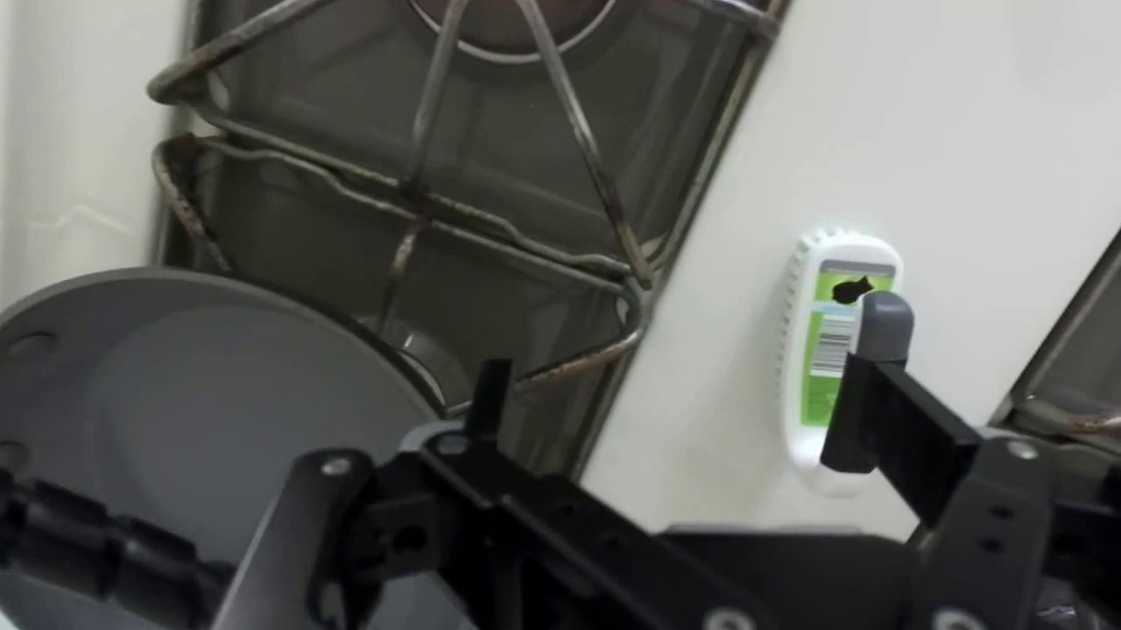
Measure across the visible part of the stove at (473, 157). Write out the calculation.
Actual span ≈ 21.8 cm
Edges: (191, 33), (677, 248)
Span in the image = √((677 − 191)² + (248 − 33)²) = 531 px
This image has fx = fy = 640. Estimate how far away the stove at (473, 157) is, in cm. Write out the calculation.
Depth = focal length × actual span / span in the image = 640 × 21.8 / 531 = 26.3 cm
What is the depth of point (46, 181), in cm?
27.6
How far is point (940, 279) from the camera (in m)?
0.28
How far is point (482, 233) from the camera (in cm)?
28.1
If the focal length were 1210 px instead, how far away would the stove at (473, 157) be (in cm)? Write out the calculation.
Depth = focal length × actual span / span in the image = 1210 × 21.8 / 531 = 49.7 cm
